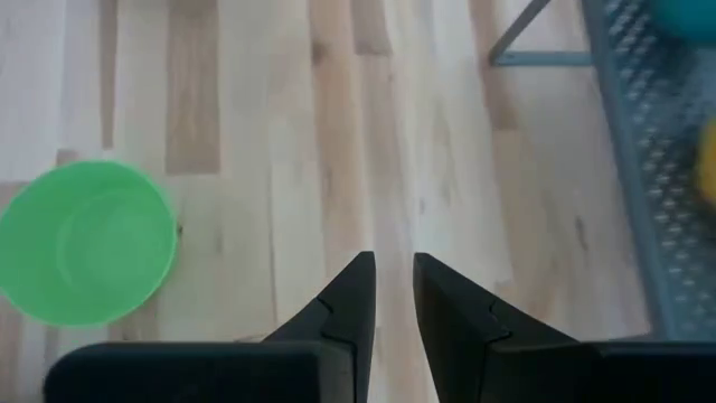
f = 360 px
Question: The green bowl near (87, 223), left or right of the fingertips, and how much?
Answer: Left: 0.233 metres.

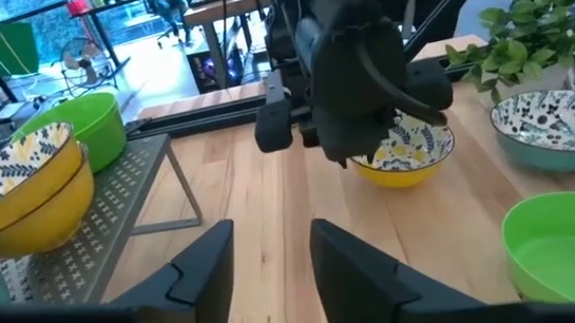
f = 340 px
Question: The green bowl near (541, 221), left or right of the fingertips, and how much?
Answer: Right: 0.257 metres.

